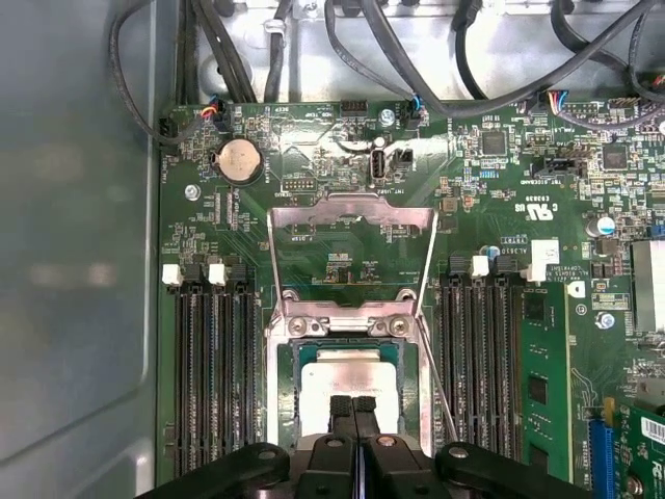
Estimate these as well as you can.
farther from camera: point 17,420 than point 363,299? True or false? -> False
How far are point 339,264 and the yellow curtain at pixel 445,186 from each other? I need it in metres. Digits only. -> Yellow curtain not found
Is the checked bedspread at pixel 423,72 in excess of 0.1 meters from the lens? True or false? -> No checked bedspread in this image
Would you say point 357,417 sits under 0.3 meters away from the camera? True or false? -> True
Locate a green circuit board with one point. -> 312,157
